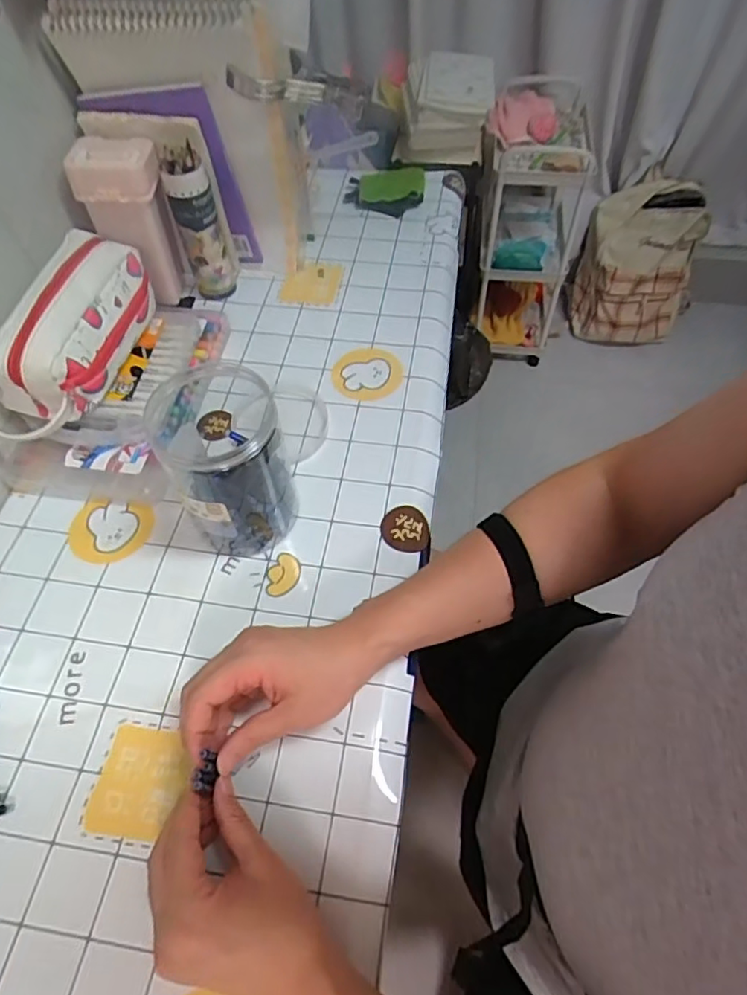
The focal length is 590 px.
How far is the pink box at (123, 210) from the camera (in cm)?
66.9
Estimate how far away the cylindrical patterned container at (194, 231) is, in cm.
68.0
